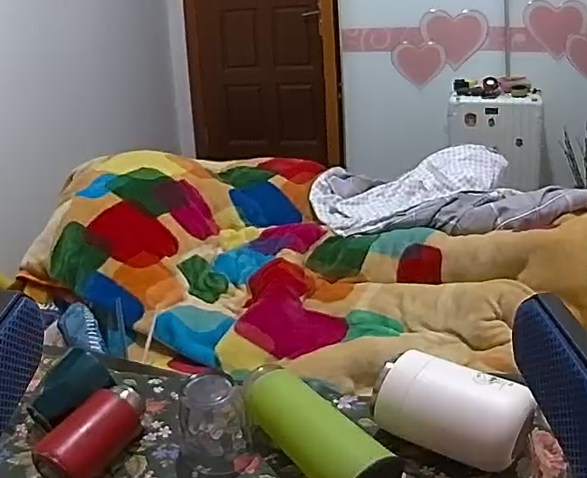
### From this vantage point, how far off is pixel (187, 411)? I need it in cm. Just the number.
48.1

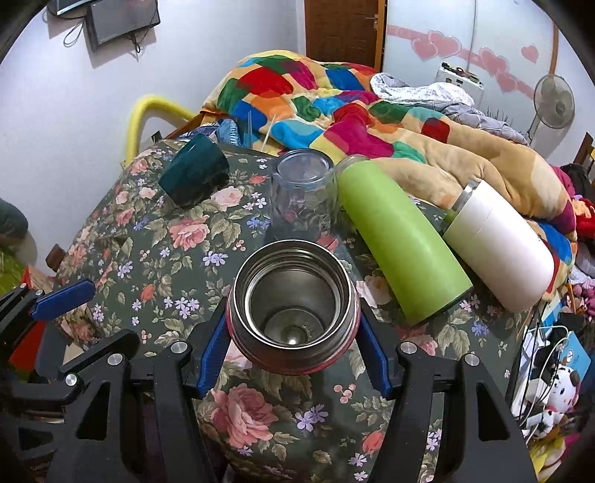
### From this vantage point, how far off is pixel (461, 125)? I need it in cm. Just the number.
45.7

